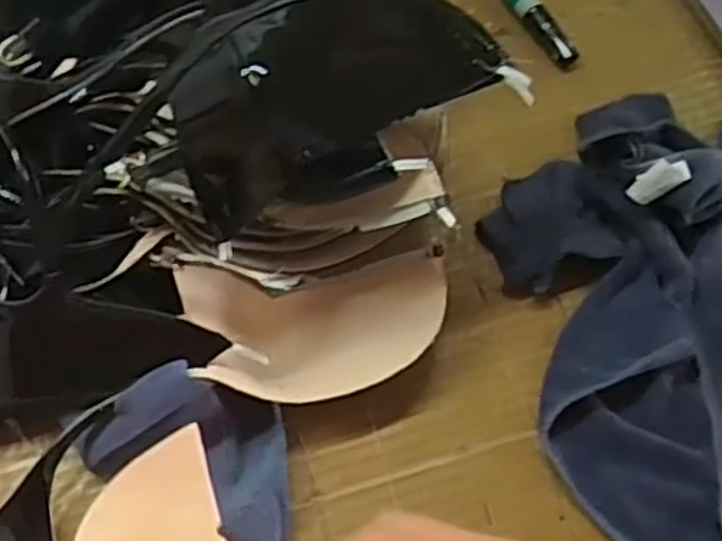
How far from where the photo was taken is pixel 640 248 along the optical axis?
1.635 ft

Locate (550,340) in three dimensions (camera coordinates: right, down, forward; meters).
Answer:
(0.104, 0.039, 0.489)

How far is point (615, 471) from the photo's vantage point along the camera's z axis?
18.07 inches

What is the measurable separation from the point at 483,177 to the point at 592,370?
5.30 inches

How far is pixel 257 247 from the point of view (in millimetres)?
428

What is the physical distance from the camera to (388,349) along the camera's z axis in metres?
0.449

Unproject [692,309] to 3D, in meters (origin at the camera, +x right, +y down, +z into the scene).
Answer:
(0.178, 0.021, 0.489)

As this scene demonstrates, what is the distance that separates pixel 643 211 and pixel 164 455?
308 mm

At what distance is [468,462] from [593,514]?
67 mm

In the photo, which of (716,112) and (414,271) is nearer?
(414,271)

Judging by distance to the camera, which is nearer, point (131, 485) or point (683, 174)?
point (131, 485)

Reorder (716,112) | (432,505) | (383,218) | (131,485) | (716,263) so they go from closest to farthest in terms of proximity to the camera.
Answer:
(131,485), (383,218), (432,505), (716,263), (716,112)

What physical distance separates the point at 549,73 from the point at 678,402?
0.226 metres

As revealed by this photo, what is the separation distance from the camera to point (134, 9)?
437mm

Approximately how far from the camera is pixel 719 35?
0.585 metres

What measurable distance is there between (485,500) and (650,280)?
0.155 meters

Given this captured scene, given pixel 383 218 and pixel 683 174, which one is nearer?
pixel 383 218

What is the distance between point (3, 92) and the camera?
43.8 cm

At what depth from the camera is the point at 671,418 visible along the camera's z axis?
18.61 inches

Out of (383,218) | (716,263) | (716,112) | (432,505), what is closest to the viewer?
(383,218)

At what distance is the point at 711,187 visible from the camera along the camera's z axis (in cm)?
48.4

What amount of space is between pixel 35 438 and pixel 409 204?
235 millimetres

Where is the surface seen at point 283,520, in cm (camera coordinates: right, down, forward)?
(-4.0, 12.5, 42.0)
